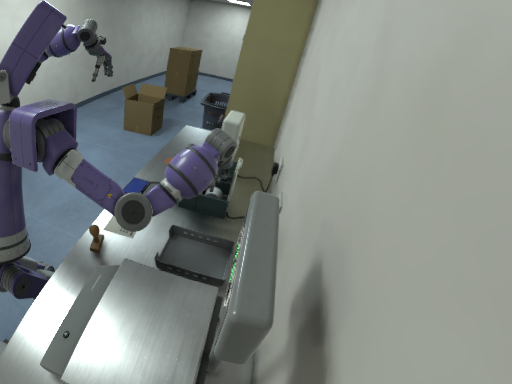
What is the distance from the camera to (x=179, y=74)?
444.5cm

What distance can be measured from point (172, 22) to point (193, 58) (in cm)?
278.1

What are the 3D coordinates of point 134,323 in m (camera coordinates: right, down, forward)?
(-0.232, 0.251, 0.416)

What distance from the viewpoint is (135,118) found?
123.95 inches

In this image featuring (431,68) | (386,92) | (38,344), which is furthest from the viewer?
(38,344)

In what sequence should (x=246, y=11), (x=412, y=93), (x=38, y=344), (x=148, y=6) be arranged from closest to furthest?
(x=412, y=93) < (x=38, y=344) < (x=148, y=6) < (x=246, y=11)

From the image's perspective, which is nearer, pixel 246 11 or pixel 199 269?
pixel 199 269

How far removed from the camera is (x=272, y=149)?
151.5 cm

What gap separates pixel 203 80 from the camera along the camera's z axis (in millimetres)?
6934

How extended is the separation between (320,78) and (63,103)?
68.4 cm

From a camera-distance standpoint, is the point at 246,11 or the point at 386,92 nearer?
the point at 386,92

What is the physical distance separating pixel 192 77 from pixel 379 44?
518.0 centimetres

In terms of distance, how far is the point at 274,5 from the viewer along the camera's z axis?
45.66 inches

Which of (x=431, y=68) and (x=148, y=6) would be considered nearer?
(x=431, y=68)

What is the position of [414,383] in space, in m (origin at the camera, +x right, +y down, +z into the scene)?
(0.092, 0.112, 0.103)

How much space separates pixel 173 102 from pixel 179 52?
0.984 m

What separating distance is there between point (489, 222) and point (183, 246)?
0.746m

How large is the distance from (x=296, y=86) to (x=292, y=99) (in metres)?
0.072

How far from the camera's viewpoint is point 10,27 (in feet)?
5.186

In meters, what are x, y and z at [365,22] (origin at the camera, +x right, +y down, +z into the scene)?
(0.186, -0.288, 0.351)

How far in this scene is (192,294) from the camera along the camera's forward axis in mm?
512

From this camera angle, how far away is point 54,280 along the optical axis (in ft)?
1.669

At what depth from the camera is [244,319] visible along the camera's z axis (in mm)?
173
